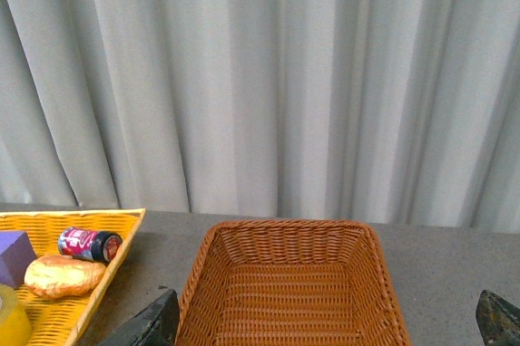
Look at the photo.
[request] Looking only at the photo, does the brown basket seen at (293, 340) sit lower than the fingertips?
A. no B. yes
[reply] B. yes
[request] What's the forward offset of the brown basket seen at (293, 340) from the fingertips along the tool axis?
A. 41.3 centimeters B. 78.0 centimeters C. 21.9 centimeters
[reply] C. 21.9 centimeters
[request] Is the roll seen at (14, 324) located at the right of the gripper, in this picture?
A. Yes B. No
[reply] B. No
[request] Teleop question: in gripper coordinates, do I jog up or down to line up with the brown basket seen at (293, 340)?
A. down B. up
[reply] A. down
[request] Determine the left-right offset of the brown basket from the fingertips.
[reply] 0.6 centimeters left.
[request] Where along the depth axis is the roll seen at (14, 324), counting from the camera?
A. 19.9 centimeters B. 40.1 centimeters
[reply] B. 40.1 centimeters
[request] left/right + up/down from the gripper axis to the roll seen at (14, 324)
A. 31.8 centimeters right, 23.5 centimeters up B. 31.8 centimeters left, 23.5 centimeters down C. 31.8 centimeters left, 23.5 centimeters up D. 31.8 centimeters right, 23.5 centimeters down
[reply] B. 31.8 centimeters left, 23.5 centimeters down
